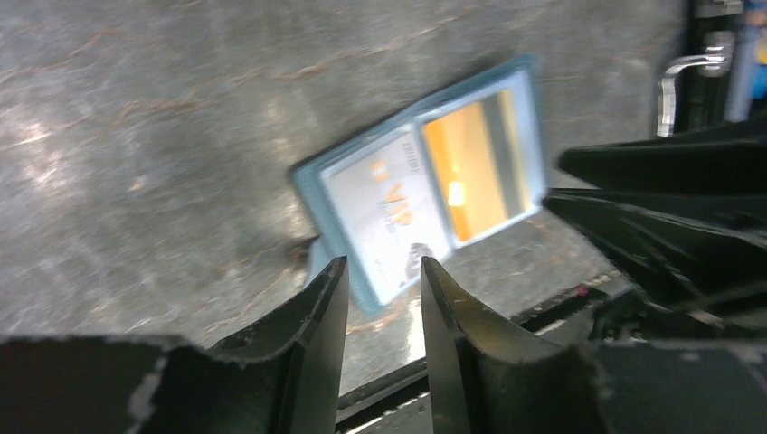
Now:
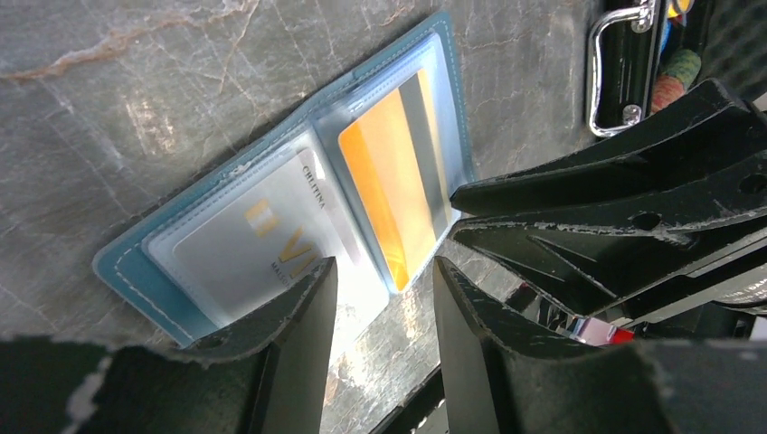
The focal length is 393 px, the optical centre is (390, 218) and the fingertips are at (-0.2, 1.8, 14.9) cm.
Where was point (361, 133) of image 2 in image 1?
[442, 127]
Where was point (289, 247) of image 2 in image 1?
[392, 194]
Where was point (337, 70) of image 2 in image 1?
[436, 87]
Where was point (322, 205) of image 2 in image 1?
[414, 171]
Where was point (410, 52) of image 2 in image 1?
[494, 79]
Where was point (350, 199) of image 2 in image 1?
[432, 170]
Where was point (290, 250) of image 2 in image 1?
[392, 196]
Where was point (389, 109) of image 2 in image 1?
[466, 115]
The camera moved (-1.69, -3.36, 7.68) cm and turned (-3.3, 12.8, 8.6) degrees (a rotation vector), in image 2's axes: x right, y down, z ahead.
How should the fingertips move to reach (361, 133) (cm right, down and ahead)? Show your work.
In image 1: (442, 127)
Lens distortion: small
With the camera's turn undone = (442, 127) rotated by (3.3, -12.8, -8.6) degrees = (338, 103)
Disparity in y = 103 − 133 = -30 px
Pixels from centre = 103 − 218 = -115 px
Depth = (focal length × move down − pixels from centre × move ahead) ÷ disparity = (393 × (-3.36) − (-115) × 7.68) ÷ (-30) = (-1320.48 − (-883.2)) ÷ (-30) = -437.28 ÷ (-30) = 14.6 cm
Right of the camera = (x − centre x) × depth ÷ focal length = (361 − 390) × 14.6 ÷ 393 = -1.1 cm
Down from the camera = (y − centre y) × depth ÷ focal length = (133 − 218) × 14.6 ÷ 393 = -3.2 cm
From the fingertips = (right, down, depth) − fingertips = (-1.1, -3.2, 14.6) − (-0.2, 1.8, 14.9) = (-0.9, -5.0, -0.3) cm
Between the fingers? no
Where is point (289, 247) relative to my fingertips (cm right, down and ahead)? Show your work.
In image 1: (392, 194)
Lens distortion: small
With the camera's turn undone = (392, 194) rotated by (3.3, -12.8, -8.6) degrees = (297, 177)
Disparity in y = 177 − 247 = -70 px
Pixels from centre = 177 − 218 = -41 px
Depth = (focal length × move down − pixels from centre × move ahead) ÷ disparity = (393 × (-3.36) − (-41) × 7.68) ÷ (-70) = (-1320.48 − (-314.88)) ÷ (-70) = -1005.6 ÷ (-70) = 14.4 cm
Right of the camera = (x − centre x) × depth ÷ focal length = (289 − 390) × 14.4 ÷ 393 = -3.7 cm
Down from the camera = (y − centre y) × depth ÷ focal length = (247 − 218) × 14.4 ÷ 393 = 1.1 cm
From the fingertips = (right, down, depth) − fingertips = (-3.7, 1.1, 14.4) − (-0.2, 1.8, 14.9) = (-3.5, -0.7, -0.5) cm
Between the fingers? maybe
